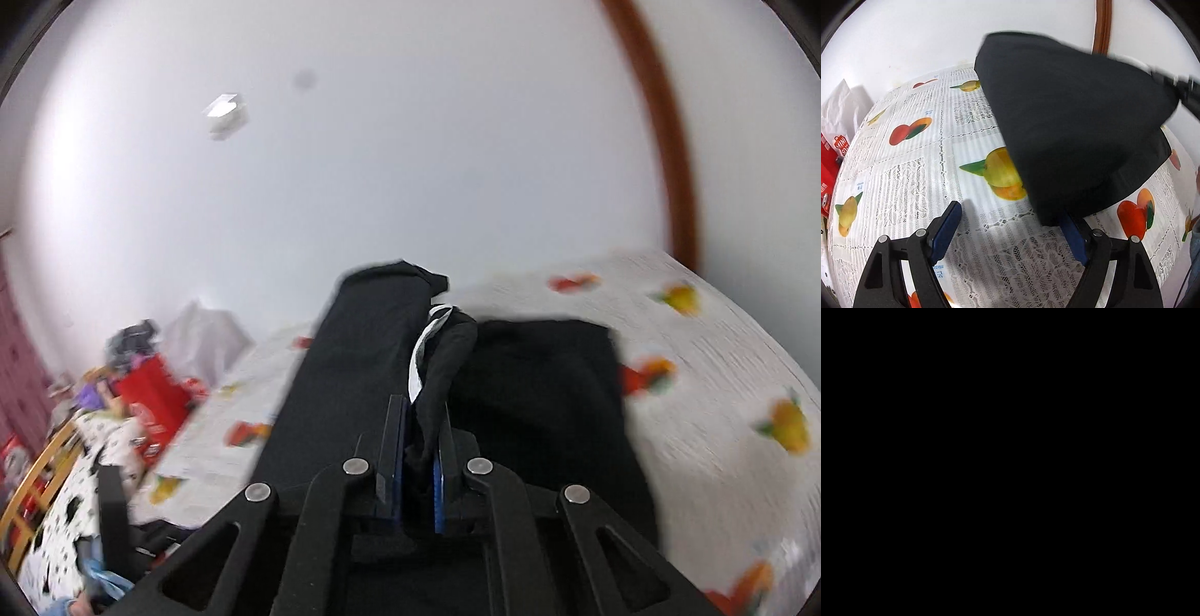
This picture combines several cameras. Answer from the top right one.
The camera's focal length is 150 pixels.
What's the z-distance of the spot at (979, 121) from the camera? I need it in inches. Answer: 7.9 inches or so.
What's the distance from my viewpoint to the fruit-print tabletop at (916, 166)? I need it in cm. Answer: I'd estimate 15.4 centimeters.
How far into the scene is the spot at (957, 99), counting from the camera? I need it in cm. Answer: The depth is 24.7 centimeters.
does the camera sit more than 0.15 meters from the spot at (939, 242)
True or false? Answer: false
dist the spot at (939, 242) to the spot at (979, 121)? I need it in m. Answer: Approximately 0.170 meters.
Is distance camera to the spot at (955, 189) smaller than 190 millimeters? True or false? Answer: true
